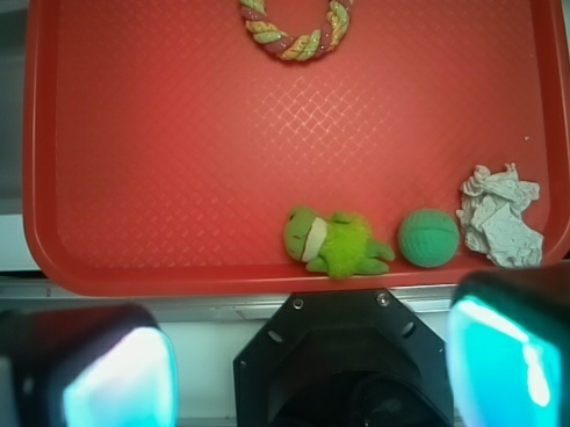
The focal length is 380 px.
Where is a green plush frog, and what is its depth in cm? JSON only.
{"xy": [333, 244], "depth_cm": 25.1}
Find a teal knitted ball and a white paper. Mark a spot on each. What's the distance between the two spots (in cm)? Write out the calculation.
Teal knitted ball: at (427, 236), depth ≈ 25.3 cm
White paper: at (499, 214), depth ≈ 25.0 cm
Difference in the image plane ≈ 4.9 cm
Depth difference = 25.3 − 25.0 = 0.3 cm
Straight-line distance = √(difference in the image plane² + depth difference²) = √(4.9² + 0.3²) = 4.9 cm
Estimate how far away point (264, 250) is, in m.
0.278
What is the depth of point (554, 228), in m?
0.276
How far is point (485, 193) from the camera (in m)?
0.260
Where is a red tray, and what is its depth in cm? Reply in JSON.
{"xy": [148, 142], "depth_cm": 27.9}
